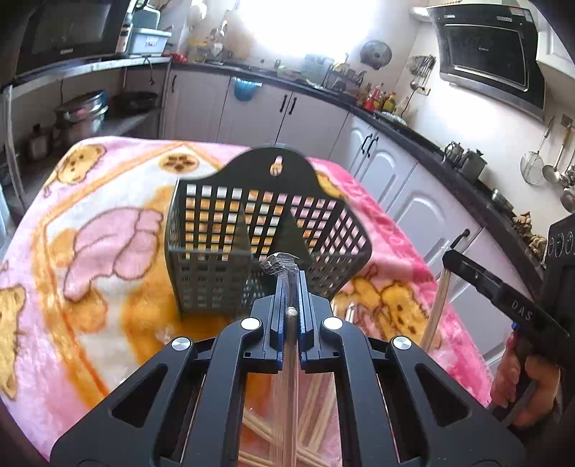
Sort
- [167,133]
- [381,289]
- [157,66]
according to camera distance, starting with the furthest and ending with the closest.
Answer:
[167,133]
[157,66]
[381,289]

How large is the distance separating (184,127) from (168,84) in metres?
0.347

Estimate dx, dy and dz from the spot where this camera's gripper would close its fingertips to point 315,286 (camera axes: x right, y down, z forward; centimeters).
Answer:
(2.9, 2.4, 8.8)

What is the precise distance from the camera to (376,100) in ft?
4.678

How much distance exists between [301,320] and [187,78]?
5.103 feet

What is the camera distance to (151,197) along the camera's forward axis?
31.2cm

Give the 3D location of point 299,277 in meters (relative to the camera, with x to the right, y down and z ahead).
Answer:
(0.006, 0.025, 0.112)

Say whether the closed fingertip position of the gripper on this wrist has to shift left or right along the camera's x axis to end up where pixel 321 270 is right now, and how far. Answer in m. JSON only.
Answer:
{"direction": "right", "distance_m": 0.032}

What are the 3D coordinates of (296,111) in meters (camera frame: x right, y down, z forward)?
(0.062, -0.777, 1.316)

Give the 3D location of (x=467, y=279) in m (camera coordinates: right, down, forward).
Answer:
(0.158, 0.044, 0.142)

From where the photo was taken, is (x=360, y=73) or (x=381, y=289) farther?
(x=360, y=73)

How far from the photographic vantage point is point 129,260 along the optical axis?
0.220 meters

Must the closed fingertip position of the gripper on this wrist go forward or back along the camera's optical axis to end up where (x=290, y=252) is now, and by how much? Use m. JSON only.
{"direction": "forward", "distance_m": 0.078}

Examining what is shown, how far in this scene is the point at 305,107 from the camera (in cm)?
130.4

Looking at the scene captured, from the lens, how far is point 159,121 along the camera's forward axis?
1.197 metres

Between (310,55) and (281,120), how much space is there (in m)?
0.812

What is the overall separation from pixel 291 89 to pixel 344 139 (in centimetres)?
48.9

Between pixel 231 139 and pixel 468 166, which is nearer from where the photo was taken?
pixel 468 166

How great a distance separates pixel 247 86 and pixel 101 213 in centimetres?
117.8

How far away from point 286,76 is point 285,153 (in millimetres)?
1652

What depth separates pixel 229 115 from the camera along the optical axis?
1.291 meters

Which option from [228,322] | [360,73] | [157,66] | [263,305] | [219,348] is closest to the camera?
[219,348]

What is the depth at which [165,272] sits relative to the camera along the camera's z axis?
230 mm

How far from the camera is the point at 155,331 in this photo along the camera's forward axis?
0.176 metres

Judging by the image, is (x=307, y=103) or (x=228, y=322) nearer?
(x=228, y=322)

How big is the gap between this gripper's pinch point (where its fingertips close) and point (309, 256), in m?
0.053

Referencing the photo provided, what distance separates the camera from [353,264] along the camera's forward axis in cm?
20.6
